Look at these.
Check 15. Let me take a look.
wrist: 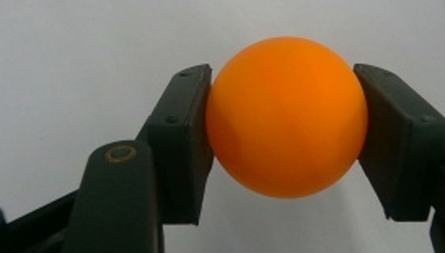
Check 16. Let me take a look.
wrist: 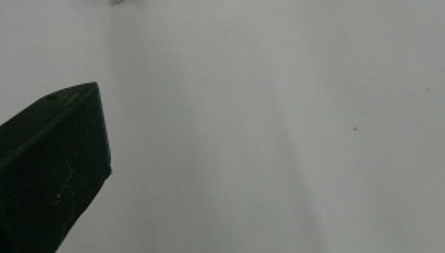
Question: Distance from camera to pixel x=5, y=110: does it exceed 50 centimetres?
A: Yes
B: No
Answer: B

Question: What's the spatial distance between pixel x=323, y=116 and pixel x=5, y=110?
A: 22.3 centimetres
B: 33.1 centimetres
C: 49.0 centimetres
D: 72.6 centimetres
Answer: A

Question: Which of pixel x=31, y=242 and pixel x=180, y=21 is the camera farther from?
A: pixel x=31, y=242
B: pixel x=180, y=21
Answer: B

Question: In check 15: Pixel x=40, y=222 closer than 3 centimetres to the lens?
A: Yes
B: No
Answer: B

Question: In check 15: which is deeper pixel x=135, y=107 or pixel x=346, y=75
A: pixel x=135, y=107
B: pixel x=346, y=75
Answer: A

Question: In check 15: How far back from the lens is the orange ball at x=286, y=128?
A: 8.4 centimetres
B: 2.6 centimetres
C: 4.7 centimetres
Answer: A

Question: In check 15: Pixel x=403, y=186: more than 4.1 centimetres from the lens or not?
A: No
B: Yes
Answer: B

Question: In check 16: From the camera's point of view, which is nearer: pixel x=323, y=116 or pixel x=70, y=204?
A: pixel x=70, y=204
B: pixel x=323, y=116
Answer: A

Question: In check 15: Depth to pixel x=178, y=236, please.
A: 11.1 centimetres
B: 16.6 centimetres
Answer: B

